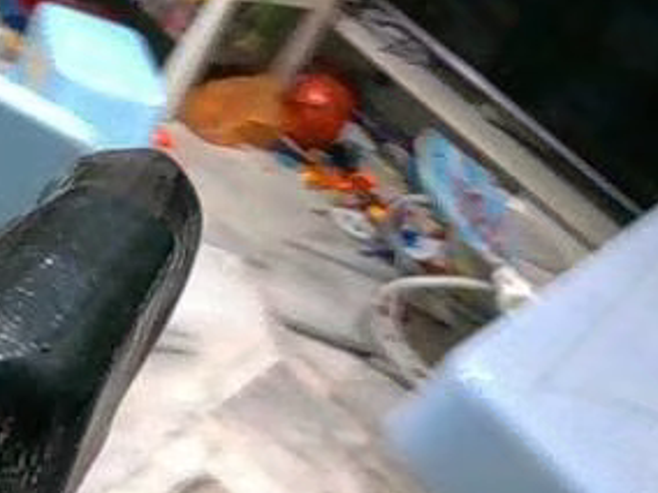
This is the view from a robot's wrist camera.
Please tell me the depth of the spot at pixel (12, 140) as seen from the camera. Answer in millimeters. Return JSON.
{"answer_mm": 448}
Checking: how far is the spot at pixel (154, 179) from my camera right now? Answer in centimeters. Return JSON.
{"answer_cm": 9.0}
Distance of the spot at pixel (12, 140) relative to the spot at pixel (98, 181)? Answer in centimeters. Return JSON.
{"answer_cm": 38.7}
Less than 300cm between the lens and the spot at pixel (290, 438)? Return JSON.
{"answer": true}
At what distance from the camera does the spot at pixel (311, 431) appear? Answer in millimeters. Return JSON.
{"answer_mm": 1286}
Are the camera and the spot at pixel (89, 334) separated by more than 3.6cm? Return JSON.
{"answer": true}
